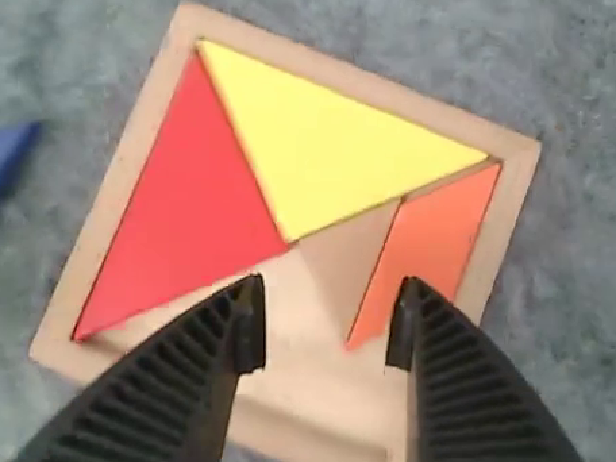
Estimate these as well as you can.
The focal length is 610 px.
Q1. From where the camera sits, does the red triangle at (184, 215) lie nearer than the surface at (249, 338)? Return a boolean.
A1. false

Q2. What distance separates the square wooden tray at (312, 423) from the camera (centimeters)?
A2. 19.4

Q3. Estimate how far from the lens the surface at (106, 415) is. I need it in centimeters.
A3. 9.0

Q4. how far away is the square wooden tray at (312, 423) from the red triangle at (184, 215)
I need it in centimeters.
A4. 7.5

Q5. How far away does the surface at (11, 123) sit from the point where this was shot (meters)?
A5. 0.191

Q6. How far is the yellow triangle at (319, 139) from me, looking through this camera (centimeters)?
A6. 18.8

